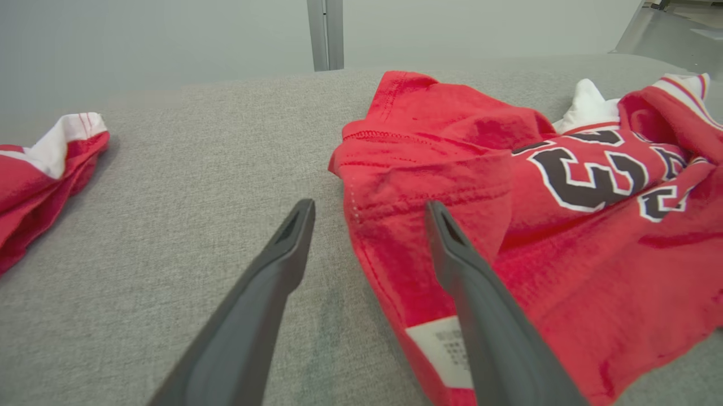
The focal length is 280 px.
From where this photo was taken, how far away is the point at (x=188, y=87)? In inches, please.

12.4 inches

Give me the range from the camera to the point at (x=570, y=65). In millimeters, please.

382 millimeters

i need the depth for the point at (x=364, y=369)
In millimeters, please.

119 millimeters

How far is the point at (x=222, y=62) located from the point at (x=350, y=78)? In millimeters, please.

412 millimeters

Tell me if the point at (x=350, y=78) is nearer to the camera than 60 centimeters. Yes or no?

yes

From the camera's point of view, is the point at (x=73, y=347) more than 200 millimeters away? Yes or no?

no

